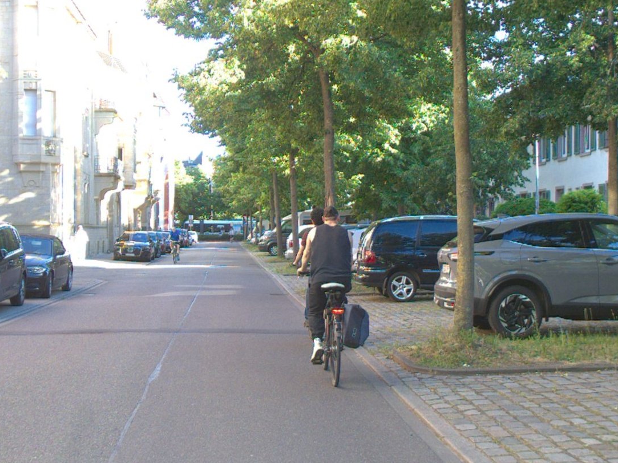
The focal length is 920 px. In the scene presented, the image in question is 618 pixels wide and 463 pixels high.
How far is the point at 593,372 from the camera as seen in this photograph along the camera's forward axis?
9522 mm

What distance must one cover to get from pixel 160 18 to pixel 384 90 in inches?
220

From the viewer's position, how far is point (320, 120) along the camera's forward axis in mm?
23642

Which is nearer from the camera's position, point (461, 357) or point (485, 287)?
point (461, 357)

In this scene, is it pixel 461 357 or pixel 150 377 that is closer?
pixel 150 377

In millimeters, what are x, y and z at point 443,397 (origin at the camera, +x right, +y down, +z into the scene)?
(1204, 1415, 8381)

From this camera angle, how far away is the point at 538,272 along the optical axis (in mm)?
12515

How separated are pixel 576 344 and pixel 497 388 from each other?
231 cm

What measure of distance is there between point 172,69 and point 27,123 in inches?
848

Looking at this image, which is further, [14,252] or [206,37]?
[206,37]

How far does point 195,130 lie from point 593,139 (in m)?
24.4

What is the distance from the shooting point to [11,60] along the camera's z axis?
132 ft

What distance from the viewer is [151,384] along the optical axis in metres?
8.83

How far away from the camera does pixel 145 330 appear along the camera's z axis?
13.6m

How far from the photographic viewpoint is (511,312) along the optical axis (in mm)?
12620

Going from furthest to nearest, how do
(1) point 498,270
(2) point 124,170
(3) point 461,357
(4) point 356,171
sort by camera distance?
1. (2) point 124,170
2. (4) point 356,171
3. (1) point 498,270
4. (3) point 461,357

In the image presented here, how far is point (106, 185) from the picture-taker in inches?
2044

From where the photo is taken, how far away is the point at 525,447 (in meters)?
6.48

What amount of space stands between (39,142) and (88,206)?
983cm

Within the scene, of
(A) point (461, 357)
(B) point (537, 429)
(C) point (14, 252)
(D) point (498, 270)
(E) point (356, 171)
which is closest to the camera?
(B) point (537, 429)

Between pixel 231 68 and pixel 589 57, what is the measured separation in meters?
7.87

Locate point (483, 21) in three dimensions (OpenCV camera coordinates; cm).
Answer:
(219, -253, 1180)

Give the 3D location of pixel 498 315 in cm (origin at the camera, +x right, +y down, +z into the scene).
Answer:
(252, 107, 1251)
